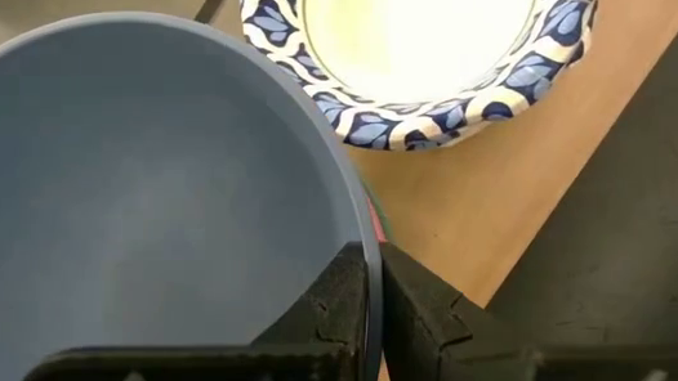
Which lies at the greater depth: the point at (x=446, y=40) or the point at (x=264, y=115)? the point at (x=446, y=40)
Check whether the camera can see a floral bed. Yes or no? no
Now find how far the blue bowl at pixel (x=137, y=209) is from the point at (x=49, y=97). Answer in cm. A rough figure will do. 5 cm
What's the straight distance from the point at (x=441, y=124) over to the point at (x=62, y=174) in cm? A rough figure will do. 15 cm
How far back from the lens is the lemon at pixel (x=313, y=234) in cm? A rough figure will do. No lemon in view, so I can't say.
